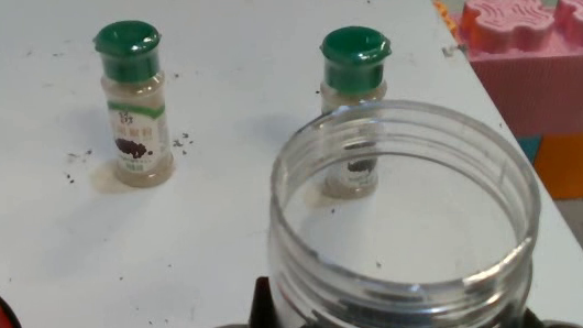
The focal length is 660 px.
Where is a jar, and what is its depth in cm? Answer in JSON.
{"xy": [127, 44], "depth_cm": 38.0}
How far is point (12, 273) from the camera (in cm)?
39.2
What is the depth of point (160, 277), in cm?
38.5
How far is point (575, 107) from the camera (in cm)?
107.1
